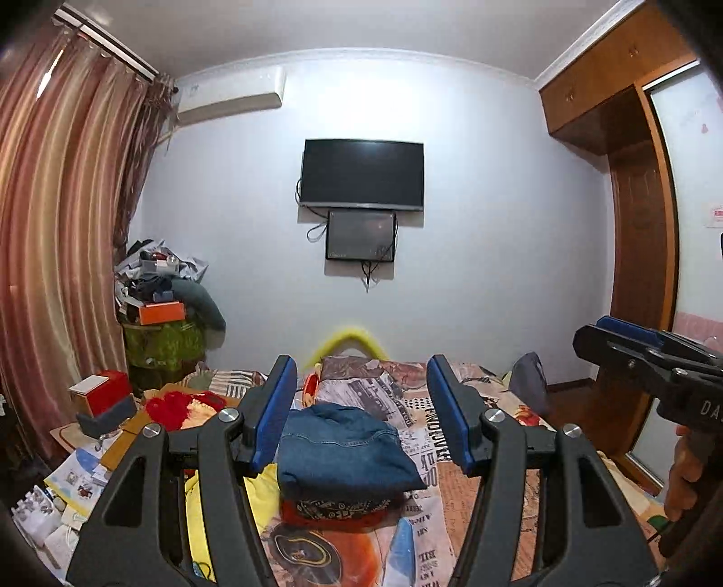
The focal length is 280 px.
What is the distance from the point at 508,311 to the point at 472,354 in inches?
14.46

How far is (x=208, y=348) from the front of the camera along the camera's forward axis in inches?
65.74

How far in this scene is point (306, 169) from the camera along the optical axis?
146.1cm

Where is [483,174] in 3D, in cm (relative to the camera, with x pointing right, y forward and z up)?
(76.5, 152.4, 74.7)

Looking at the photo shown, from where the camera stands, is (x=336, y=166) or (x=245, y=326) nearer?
(x=336, y=166)

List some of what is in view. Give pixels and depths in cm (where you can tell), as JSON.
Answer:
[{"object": "grey pillow", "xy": [528, 384], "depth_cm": 143.3}, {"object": "brown wooden wardrobe", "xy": [633, 225]}, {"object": "black TV", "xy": [362, 175], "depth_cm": 146.6}, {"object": "red fluffy toy", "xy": [174, 408], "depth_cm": 52.8}, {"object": "folded blue denim garment", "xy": [339, 446], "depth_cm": 45.3}, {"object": "bed", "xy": [452, 487], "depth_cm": 44.1}]

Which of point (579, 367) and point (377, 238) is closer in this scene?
point (377, 238)

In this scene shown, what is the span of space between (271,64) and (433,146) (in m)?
1.314

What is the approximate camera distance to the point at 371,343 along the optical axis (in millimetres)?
1644

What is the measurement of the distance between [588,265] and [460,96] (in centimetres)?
155.4

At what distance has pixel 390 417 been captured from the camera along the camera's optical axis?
0.744 meters

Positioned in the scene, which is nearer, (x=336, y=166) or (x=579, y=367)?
(x=336, y=166)

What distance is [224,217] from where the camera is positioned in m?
1.555

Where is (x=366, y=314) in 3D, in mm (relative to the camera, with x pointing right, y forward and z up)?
(23, 1640, -136)

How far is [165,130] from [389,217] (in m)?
1.832

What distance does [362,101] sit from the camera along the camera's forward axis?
1.462 meters

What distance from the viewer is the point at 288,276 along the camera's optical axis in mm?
1609

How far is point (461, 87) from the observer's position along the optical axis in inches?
56.93
